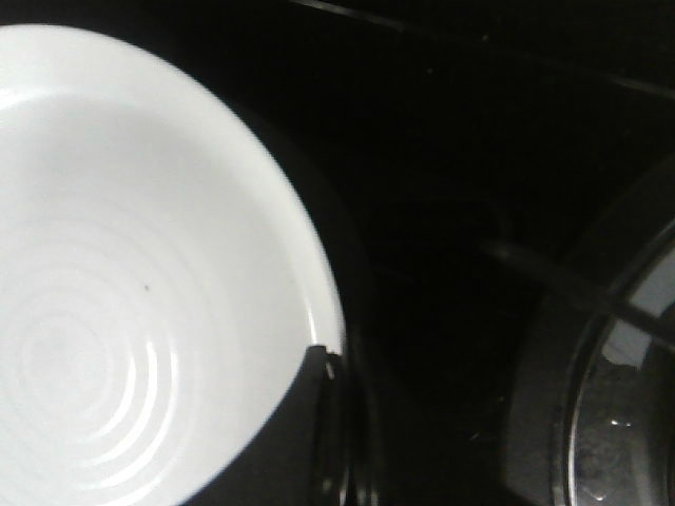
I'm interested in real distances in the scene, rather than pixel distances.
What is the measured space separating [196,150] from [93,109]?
3.4cm

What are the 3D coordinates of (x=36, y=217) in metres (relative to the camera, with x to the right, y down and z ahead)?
(-0.087, -0.007, 0.153)

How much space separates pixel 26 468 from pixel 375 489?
0.439 feet

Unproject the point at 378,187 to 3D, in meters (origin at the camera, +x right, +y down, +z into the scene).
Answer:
(0.012, -0.015, 0.144)

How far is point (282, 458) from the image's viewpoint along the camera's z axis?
0.243 ft

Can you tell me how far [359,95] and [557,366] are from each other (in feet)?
0.28

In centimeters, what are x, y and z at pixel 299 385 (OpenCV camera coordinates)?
(-0.7, 2.7, 9.7)

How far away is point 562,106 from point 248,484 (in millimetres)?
116

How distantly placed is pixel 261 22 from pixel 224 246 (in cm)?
6.4

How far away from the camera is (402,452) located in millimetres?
72

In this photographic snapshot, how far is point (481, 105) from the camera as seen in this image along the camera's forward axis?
0.14 metres

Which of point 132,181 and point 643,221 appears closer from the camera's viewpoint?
point 643,221

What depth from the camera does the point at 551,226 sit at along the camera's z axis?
0.14m

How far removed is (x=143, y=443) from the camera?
14.8cm

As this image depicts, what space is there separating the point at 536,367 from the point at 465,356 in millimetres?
18

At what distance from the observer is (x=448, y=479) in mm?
66

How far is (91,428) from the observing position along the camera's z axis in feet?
0.50

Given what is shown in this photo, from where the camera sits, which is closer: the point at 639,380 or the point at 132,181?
the point at 639,380

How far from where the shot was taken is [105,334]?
5.93 inches

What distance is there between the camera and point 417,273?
0.467 feet
